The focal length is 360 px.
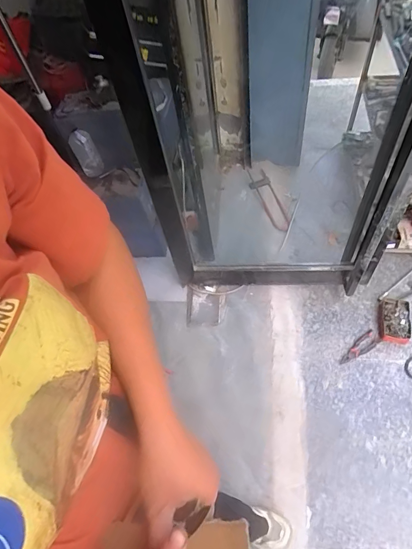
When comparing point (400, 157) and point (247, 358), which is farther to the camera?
point (247, 358)

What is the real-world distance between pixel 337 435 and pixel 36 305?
4.336 ft

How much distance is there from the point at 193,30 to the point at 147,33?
18.8 centimetres

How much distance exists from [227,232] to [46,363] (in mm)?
1710

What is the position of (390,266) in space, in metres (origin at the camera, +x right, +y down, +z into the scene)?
(0.802, -0.034, 1.572)

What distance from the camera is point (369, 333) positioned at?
145.0 centimetres

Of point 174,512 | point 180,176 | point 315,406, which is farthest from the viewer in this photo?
point 180,176

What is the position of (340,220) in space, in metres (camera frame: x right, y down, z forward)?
(0.645, -0.261, 1.739)

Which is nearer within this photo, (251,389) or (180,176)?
(251,389)

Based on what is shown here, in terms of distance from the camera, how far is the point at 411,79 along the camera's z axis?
77.0 centimetres

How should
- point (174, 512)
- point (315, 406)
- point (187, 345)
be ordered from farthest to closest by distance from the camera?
point (187, 345) > point (315, 406) > point (174, 512)

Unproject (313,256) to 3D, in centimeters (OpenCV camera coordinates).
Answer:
(50.3, -8.3, 168.3)

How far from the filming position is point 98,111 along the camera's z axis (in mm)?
1271

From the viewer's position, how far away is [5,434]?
0.22 metres

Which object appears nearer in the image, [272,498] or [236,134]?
[272,498]

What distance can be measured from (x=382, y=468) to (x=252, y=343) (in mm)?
608

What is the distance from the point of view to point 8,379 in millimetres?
216

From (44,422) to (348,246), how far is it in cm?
137.9

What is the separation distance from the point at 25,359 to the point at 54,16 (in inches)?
68.83

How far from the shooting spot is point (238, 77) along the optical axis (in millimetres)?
1606

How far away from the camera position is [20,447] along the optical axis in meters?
0.23

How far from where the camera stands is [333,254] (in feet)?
5.34

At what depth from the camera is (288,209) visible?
183.3cm
